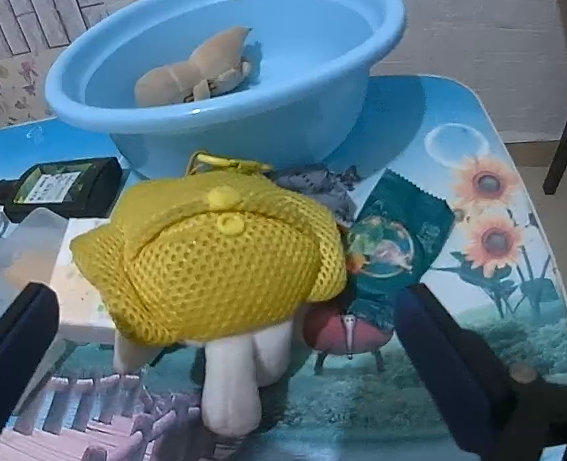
Query: If you stretched a string from pixel x=32, y=300 straight to pixel x=12, y=241, how long would it be in centimetres? Roughly is fine.
Result: 18 cm
Query: how much further back is pixel x=13, y=40 compared to pixel x=214, y=434
Measure in centimetres. Roughly is fine.
Result: 65 cm
Query: I want to know how far pixel x=32, y=300 is from the camera. Measure in centimetres. Roughly is fine.
Result: 9 cm
Query: Can you tell if pixel x=194, y=107 is closer to the camera than pixel x=375, y=318?
Result: yes
Query: depth of pixel x=12, y=241
Measure in centimetres. Roughly is fine.
Result: 23 cm
